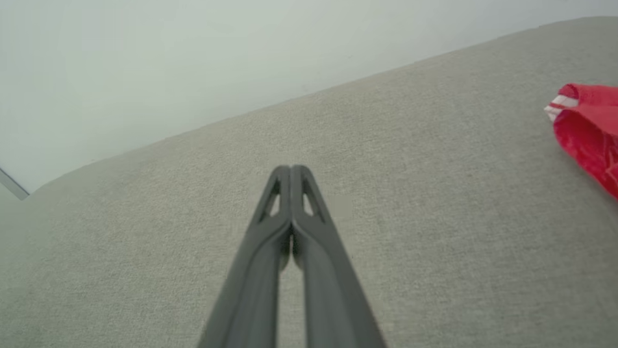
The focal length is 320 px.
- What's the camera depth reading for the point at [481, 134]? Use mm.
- ~290mm.
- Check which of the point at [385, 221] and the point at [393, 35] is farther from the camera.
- The point at [393, 35].
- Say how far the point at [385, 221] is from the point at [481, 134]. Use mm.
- ~125mm.
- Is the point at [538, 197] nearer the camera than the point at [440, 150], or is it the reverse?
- The point at [538, 197].
